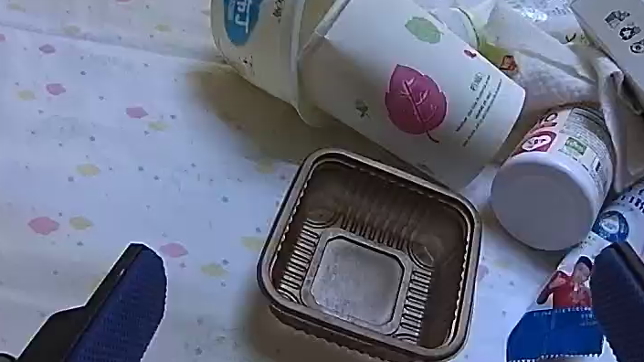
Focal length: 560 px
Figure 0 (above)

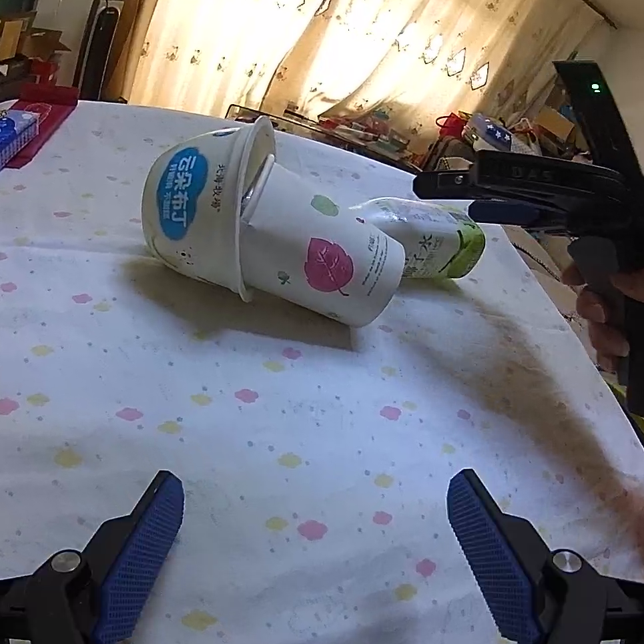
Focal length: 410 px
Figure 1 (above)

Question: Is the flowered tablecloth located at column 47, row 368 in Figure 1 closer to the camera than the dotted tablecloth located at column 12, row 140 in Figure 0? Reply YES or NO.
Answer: YES.

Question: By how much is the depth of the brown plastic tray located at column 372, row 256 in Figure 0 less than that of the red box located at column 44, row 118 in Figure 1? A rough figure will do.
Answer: 46 mm.

